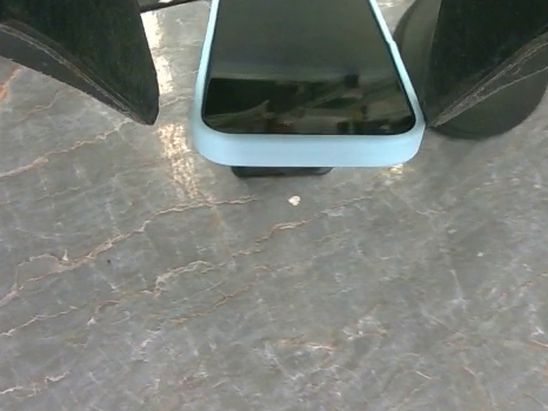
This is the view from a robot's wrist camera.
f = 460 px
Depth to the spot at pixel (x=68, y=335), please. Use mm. 312mm
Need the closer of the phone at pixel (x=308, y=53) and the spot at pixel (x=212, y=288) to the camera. the phone at pixel (x=308, y=53)
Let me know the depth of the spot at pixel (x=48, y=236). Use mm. 310mm
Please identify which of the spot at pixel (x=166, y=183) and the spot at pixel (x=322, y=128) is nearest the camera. the spot at pixel (x=322, y=128)
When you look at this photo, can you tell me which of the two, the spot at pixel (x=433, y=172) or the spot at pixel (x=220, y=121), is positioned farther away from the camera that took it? the spot at pixel (x=433, y=172)
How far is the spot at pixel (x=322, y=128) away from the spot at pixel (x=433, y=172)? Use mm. 203mm
